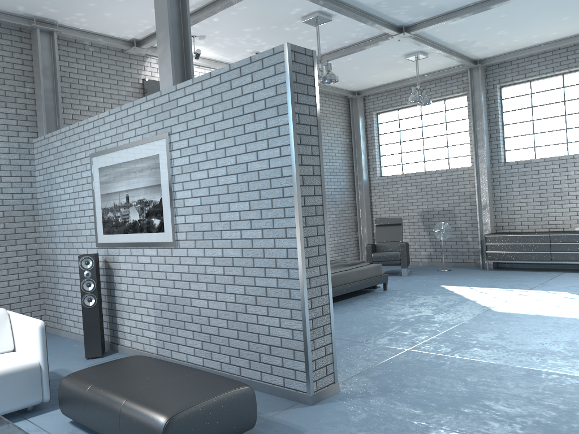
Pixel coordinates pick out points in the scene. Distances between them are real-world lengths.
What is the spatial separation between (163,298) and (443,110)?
26.2 feet

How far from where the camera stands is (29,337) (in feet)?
12.5

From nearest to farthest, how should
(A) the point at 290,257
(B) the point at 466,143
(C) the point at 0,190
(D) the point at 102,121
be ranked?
(A) the point at 290,257 < (D) the point at 102,121 < (C) the point at 0,190 < (B) the point at 466,143

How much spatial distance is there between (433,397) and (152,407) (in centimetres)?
189

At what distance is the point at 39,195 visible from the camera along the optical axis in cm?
643

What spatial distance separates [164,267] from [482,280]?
578cm

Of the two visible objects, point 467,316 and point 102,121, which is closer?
point 102,121

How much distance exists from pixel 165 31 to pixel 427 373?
363cm

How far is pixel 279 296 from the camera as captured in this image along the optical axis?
3608 mm

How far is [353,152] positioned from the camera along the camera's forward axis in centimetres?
1157

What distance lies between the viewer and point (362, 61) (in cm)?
918

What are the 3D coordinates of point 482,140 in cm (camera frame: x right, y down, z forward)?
(371, -146, 963)

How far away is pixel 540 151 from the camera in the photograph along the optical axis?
9324 millimetres

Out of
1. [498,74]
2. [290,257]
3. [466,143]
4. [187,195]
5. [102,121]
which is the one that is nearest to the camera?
[290,257]

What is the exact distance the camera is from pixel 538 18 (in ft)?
24.8

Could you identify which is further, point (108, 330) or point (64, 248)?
point (64, 248)

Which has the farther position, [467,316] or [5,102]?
[5,102]

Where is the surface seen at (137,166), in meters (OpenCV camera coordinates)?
(-1.45, -0.48, 4.78)

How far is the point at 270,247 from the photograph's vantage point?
3645mm

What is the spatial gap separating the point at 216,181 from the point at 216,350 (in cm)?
139

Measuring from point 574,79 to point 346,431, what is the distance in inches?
331

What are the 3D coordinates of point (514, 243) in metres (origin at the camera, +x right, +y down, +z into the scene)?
(4.05, 0.48, 9.01)

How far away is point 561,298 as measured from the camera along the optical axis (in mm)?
6461
